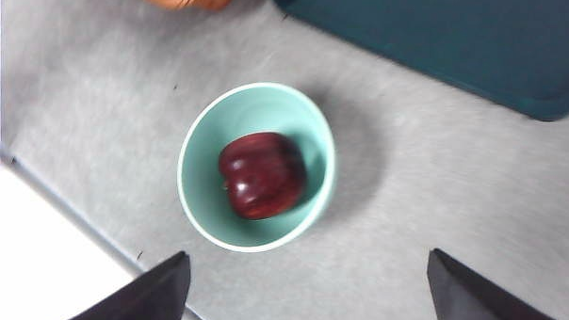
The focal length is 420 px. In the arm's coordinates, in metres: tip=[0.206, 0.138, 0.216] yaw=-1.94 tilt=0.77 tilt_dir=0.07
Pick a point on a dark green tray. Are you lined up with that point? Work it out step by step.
Dark green tray: at (496, 17)
Where the gripper would land if lowered straight down: (413, 284)
Error right in the image ≈ 0.073 m
Error up in the image ≈ 0.186 m
Image right, in the arm's axes = (cos(yaw), sin(yaw)) = (cos(-1.94), sin(-1.94)) = (-0.361, -0.933)
Image up, in the arm's axes = (-sin(yaw), cos(yaw)) = (0.933, -0.361)
Move = error right · image right + error up · image up = 0.073 · (-0.361, -0.933) + 0.186 · (0.933, -0.361) = (0.147, -0.135) m
Target = tip + move = (0.206, 0.138) + (0.147, -0.135) = (0.353, 0.003) m
Length of the move = √(0.147² + (-0.135)²) = 0.200 m
Lined up (within 0.02 m)? 0.200 ≥ 0.02, so no
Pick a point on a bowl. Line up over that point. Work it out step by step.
Bowl: at (262, 106)
Where the gripper would land if lowered straight down: (413, 284)
Error right in the image ≈ -0.093 m
Error up in the image ≈ 0.125 m
Image right, in the arm's axes = (cos(yaw), sin(yaw)) = (cos(-1.94), sin(-1.94)) = (-0.361, -0.933)
Image up, in the arm's axes = (-sin(yaw), cos(yaw)) = (0.933, -0.361)
Move = error right · image right + error up · image up = -0.093 · (-0.361, -0.933) + 0.125 · (0.933, -0.361) = (0.150, 0.042) m
Target = tip + move = (0.206, 0.138) + (0.150, 0.042) = (0.356, 0.180) m
Length of the move = √(0.150² + 0.042²) = 0.156 m
Lined up before moving (within 0.02 m)? 0.156 ≥ 0.02, so no
